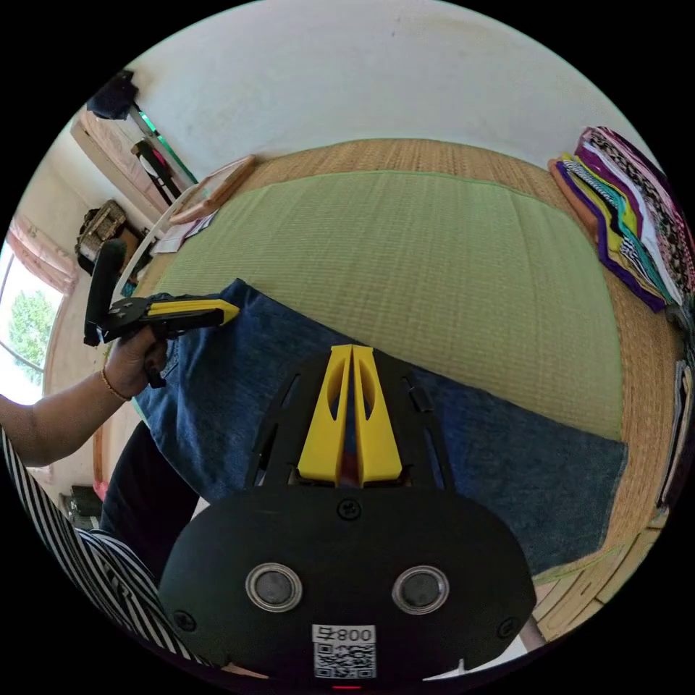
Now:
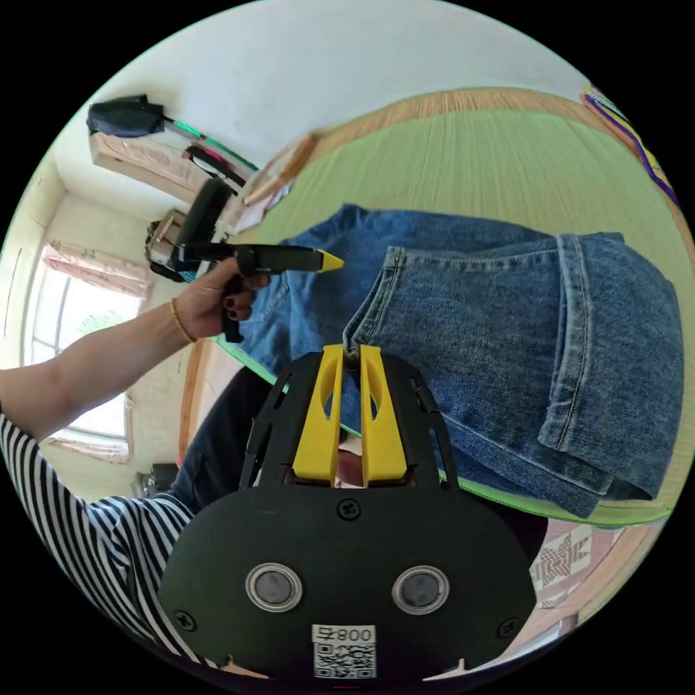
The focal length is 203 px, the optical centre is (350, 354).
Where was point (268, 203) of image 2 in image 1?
[189, 231]
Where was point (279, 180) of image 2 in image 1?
[204, 208]
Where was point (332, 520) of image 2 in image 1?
on the gripper
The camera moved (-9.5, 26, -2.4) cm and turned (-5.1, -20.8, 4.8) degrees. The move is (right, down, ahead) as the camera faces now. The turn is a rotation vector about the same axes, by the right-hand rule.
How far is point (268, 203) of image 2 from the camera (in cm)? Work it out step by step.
Same point in image 1: (189, 231)
Lens distortion: too large to triangulate
Estimated depth: about 96.6 cm
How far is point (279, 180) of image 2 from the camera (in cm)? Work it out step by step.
Same point in image 1: (204, 208)
Lens distortion: too large to triangulate
Estimated depth: about 87.7 cm
